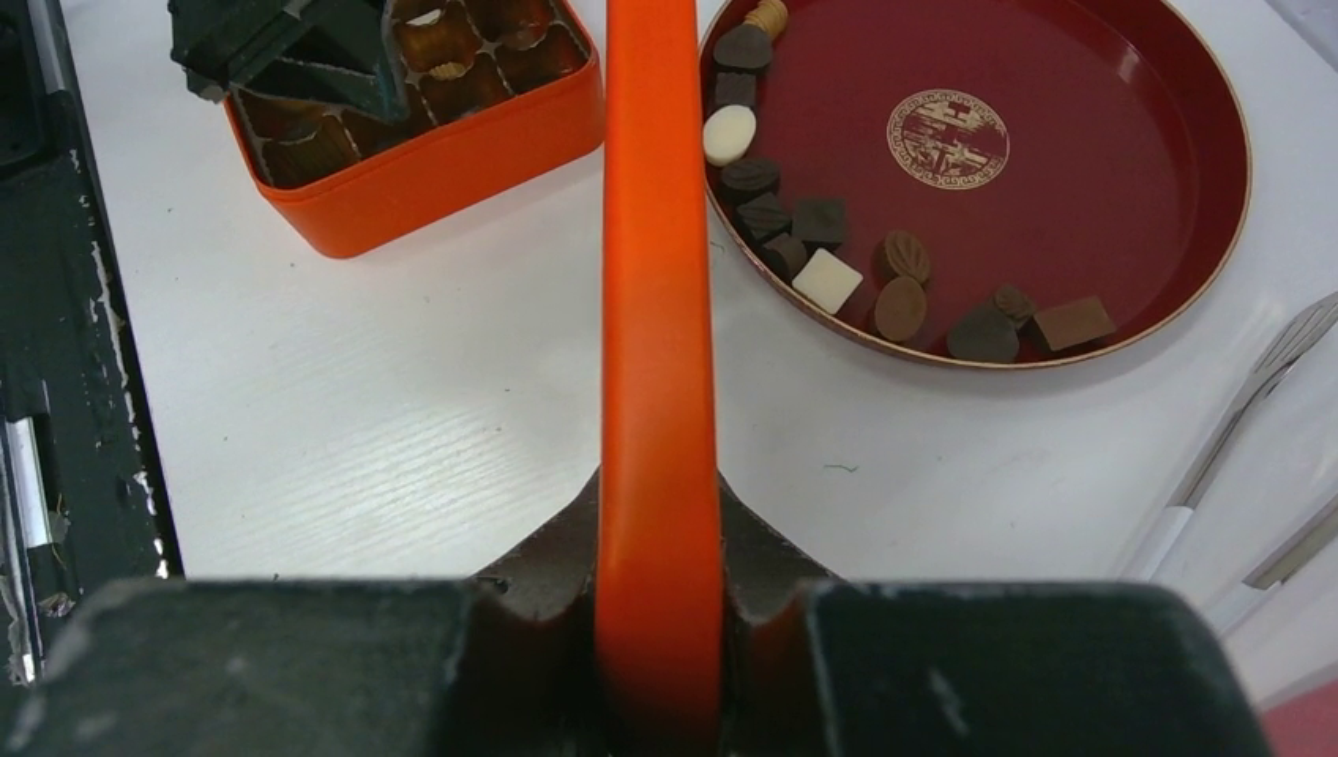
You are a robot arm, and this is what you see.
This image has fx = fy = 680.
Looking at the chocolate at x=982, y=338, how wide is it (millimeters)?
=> 31
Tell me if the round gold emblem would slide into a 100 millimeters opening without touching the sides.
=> Yes
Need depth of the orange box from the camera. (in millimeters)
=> 358
